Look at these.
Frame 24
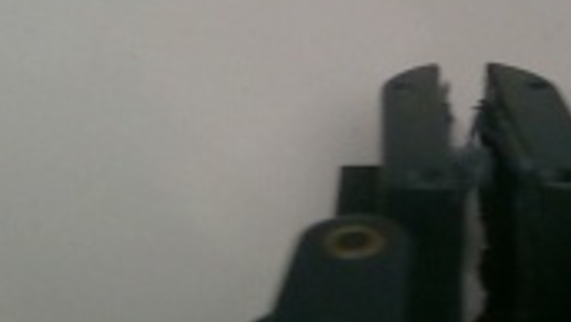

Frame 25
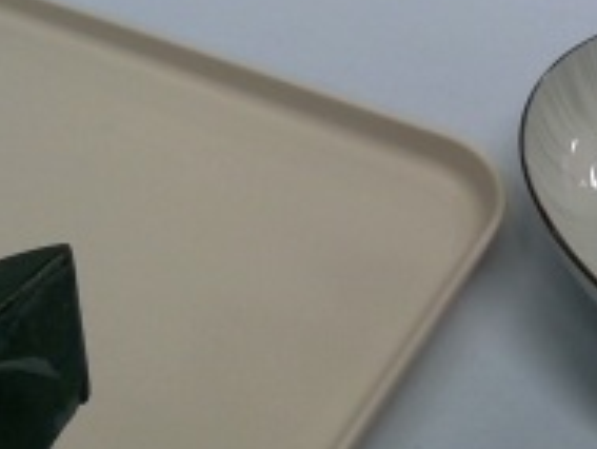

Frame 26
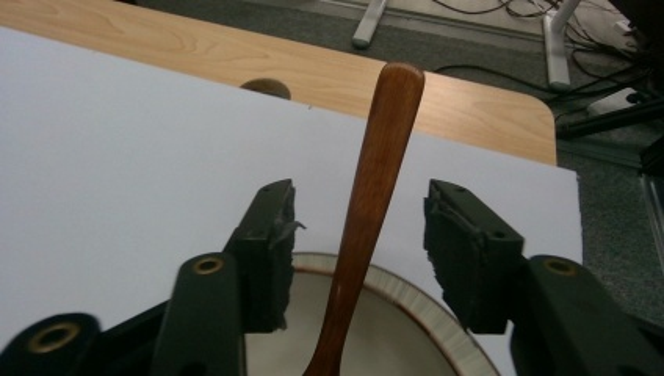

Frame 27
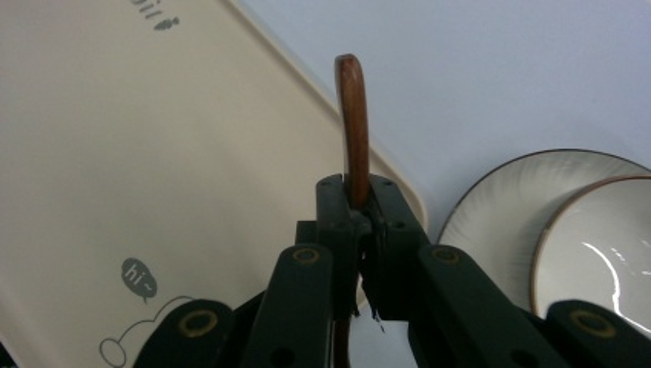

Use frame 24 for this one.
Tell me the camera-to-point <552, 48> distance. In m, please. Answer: About 0.117 m.
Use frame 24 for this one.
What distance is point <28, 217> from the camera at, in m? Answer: I'd estimate 0.128 m.
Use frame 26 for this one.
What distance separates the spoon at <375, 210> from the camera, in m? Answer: Around 0.114 m.
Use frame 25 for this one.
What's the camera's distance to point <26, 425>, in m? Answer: I'd estimate 0.076 m.
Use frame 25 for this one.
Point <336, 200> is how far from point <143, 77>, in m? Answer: About 0.120 m, straight-line.
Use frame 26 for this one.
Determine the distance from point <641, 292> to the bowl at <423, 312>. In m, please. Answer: 1.081 m or so.
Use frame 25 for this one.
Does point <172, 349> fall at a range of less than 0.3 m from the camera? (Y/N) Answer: Y
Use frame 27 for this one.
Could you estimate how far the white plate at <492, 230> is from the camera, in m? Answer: I'd estimate 0.220 m.
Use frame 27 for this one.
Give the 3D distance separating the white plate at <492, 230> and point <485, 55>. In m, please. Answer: Close to 0.131 m.
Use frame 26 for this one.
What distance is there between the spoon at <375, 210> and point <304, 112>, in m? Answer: They're about 0.167 m apart.
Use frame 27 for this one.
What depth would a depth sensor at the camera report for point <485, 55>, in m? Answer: Roughly 0.250 m.
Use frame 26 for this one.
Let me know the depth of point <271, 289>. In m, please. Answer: 0.074 m.
